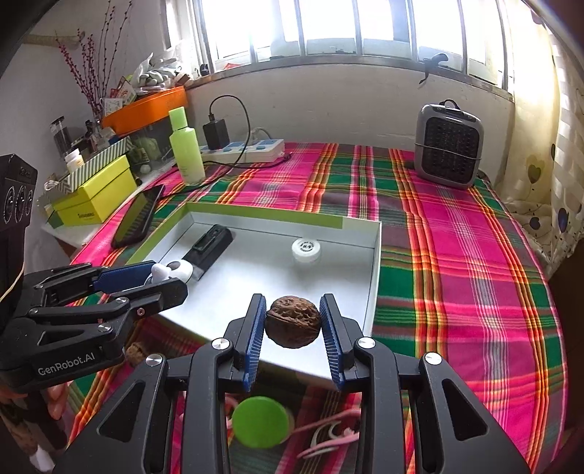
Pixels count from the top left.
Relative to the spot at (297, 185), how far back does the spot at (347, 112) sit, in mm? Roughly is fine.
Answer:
Close to 144 millimetres.
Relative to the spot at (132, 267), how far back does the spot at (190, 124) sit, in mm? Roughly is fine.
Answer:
Close to 468 millimetres.
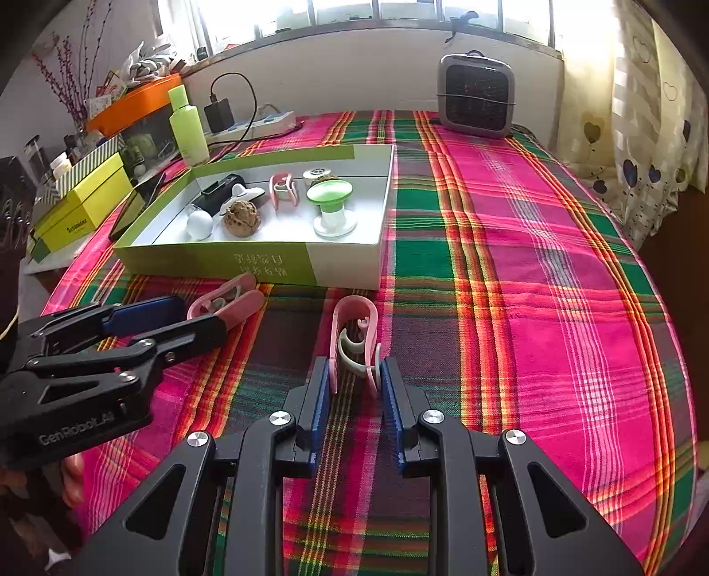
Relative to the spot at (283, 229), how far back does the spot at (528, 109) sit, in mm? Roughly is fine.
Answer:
Close to 223 millimetres.
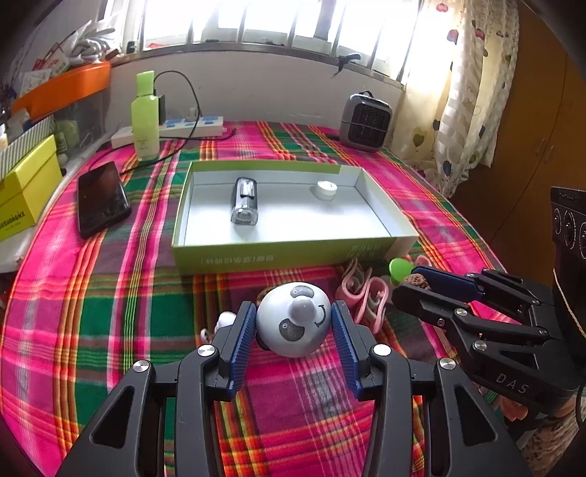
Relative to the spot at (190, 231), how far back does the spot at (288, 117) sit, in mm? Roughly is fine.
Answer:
Close to 387 millimetres.
